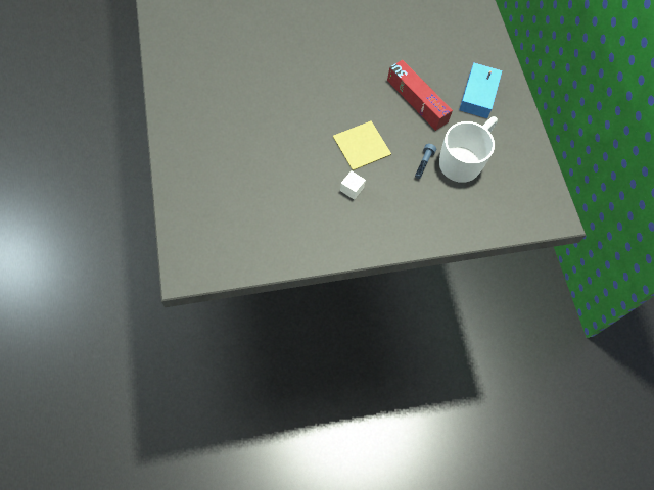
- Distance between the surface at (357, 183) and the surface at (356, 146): 0.08 m
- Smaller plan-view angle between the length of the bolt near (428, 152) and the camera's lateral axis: 66 deg
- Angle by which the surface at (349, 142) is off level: 0 deg
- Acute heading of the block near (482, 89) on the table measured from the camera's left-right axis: 72 deg
